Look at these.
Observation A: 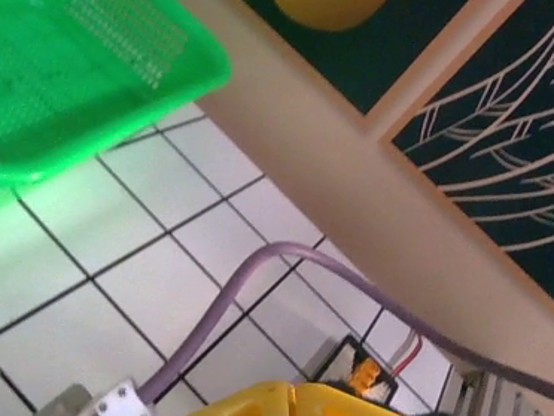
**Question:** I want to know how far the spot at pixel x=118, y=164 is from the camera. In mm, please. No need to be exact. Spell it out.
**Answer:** Five hundred forty-seven millimetres.

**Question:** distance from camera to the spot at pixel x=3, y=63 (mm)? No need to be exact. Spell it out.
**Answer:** Five hundred thirty-six millimetres.

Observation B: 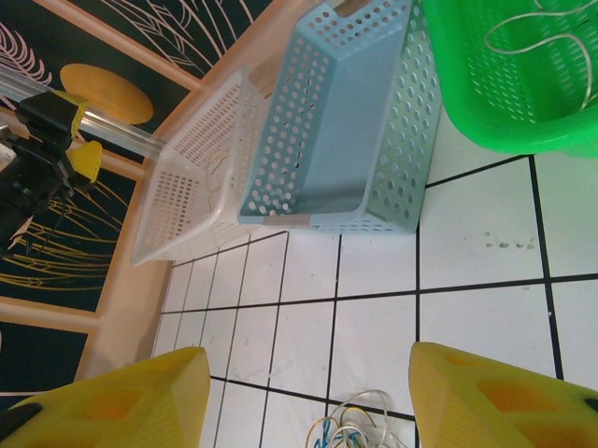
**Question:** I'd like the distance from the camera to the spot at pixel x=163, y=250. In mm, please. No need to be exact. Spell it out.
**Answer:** Five hundred sixty-one millimetres.

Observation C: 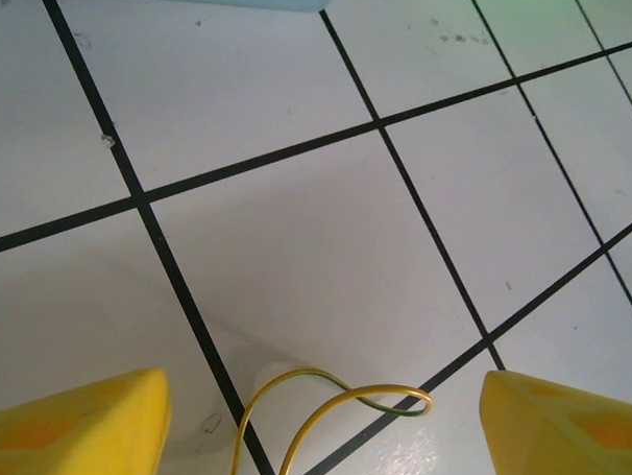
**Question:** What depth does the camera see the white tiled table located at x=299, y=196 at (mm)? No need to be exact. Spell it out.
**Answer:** One hundred fifty millimetres.

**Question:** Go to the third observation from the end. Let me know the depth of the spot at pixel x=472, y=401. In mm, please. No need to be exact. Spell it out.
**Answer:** Six hundred fifty-six millimetres.

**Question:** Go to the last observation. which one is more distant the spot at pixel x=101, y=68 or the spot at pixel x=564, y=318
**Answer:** The spot at pixel x=564, y=318.

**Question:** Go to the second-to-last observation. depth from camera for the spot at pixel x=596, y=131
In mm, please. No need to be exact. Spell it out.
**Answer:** One hundred sixty-eight millimetres.

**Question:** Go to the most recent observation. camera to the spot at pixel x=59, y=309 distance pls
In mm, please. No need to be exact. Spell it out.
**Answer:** One hundred twelve millimetres.

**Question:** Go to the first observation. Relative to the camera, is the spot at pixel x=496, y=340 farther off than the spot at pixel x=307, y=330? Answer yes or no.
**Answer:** Yes.

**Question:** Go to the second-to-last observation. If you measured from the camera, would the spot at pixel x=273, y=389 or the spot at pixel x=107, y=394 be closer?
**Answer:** The spot at pixel x=107, y=394.

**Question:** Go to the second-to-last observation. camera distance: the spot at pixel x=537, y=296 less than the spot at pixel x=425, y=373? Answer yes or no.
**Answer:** No.

